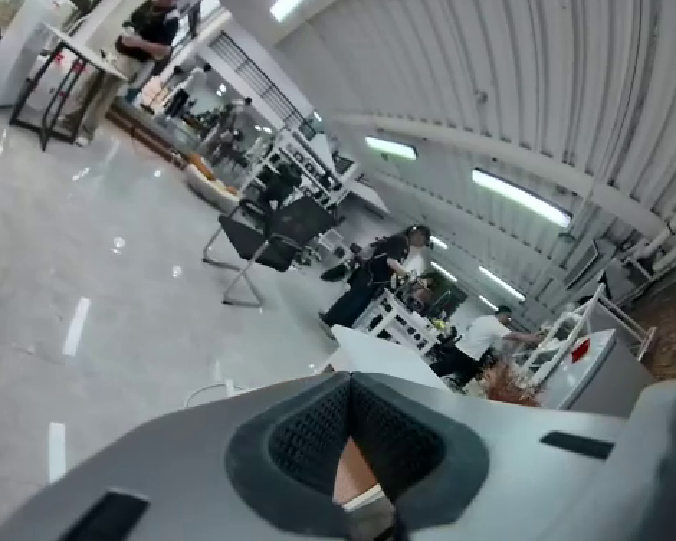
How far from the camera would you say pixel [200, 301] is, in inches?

51.7 inches

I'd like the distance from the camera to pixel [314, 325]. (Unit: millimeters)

2333 millimeters

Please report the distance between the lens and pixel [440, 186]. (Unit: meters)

3.799 meters

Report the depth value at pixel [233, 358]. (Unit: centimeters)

115.4 centimeters

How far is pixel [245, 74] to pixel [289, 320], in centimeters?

717.0 centimeters

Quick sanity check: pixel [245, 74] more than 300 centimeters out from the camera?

yes

